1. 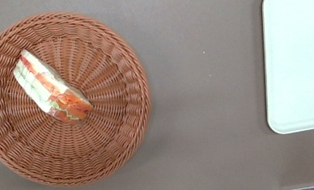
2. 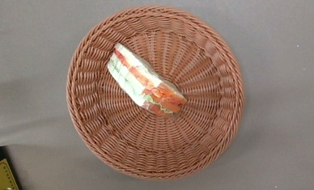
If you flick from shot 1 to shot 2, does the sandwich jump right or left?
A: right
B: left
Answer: A
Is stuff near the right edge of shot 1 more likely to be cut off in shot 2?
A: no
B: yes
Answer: B
